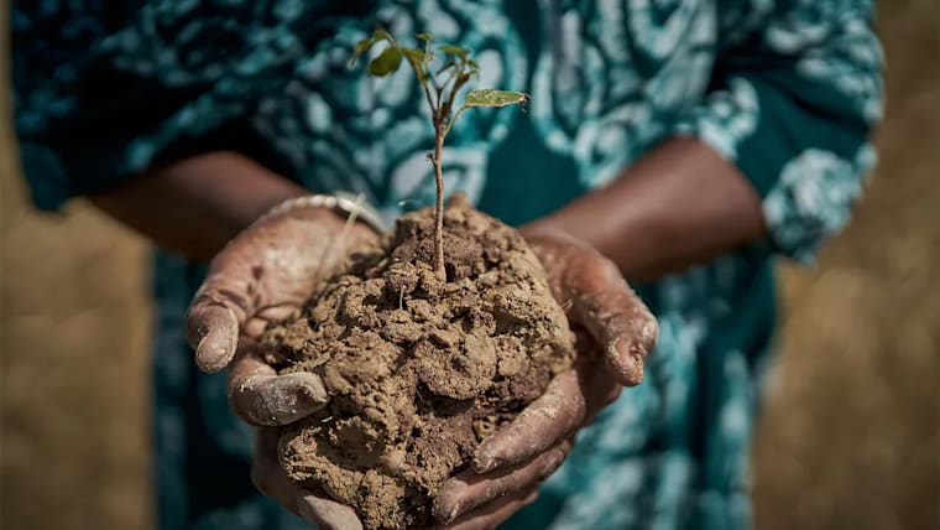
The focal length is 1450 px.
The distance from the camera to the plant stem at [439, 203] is 0.604 m.
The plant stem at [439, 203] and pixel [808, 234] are 0.273 m apart.
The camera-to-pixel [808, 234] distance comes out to 0.793 m.
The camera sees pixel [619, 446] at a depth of 0.798 m.
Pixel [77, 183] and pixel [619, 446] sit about 0.323 m from each other.
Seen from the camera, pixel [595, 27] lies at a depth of 0.736 m.
